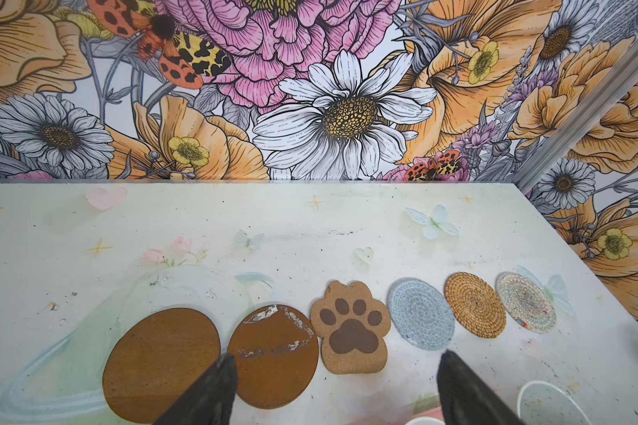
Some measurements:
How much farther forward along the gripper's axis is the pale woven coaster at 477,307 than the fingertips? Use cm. The pale woven coaster at 477,307: 26.4 cm.
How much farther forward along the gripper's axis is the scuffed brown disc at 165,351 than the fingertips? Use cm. The scuffed brown disc at 165,351: 13.7 cm.
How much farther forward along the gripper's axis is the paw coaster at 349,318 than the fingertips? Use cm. The paw coaster at 349,318: 20.9 cm.
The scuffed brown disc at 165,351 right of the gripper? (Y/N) N.
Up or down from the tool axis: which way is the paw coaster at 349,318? In the gripper frame, pointing straight at the paw coaster at 349,318 requires the gripper to move down.
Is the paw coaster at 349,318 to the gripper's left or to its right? Right, that's it.
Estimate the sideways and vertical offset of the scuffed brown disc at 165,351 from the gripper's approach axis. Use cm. You'd move 19.7 cm to the left and 16.6 cm down.
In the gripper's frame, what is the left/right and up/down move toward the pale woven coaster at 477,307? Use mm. To line the gripper up with the pale woven coaster at 477,307 in its own frame, it should move 230 mm to the right and 227 mm down.
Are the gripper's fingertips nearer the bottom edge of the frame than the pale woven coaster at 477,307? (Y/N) Y.
